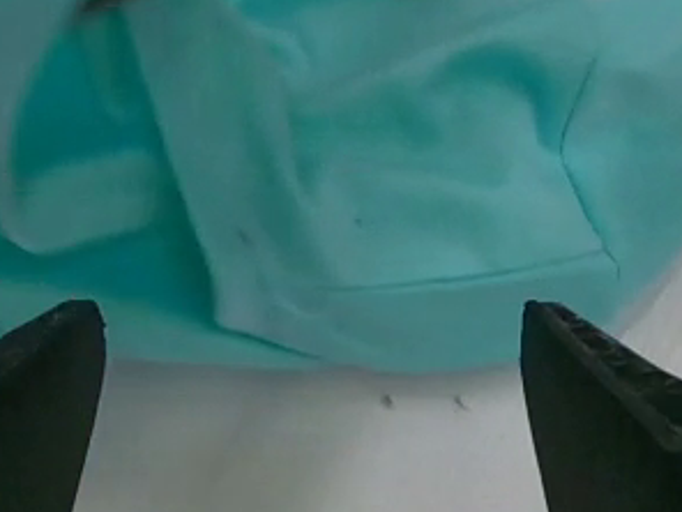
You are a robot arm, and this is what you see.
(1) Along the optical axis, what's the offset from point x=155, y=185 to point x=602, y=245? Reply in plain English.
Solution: Depth-wise, point x=602, y=245 exceeds point x=155, y=185 by 1.7 inches.
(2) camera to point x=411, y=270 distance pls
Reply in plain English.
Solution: Point x=411, y=270 lies at roughly 11.6 inches from the camera.
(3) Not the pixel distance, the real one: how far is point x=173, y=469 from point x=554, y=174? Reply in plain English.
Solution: A straight line from point x=173, y=469 to point x=554, y=174 would be 7.2 inches long.
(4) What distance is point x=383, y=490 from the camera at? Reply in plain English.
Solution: Measured from the camera, point x=383, y=490 is 13.2 inches away.
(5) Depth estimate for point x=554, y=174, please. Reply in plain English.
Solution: The camera sees point x=554, y=174 at a depth of 12.4 inches.
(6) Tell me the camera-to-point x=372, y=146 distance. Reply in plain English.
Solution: The distance from the camera to point x=372, y=146 is 12.4 inches.
